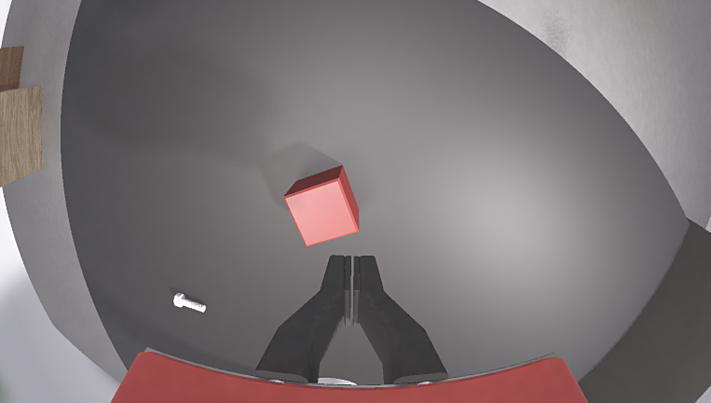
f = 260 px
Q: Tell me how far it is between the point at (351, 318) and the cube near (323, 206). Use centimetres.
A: 13.7
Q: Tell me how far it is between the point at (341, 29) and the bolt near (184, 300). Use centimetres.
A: 29.5
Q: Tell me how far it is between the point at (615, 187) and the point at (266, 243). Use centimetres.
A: 35.7
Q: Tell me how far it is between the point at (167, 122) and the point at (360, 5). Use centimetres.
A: 17.4
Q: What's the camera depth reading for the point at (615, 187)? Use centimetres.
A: 17.8
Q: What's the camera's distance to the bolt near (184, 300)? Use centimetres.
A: 22.6
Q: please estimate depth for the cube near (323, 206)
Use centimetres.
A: 15.3
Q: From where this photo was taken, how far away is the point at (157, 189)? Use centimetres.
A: 19.1
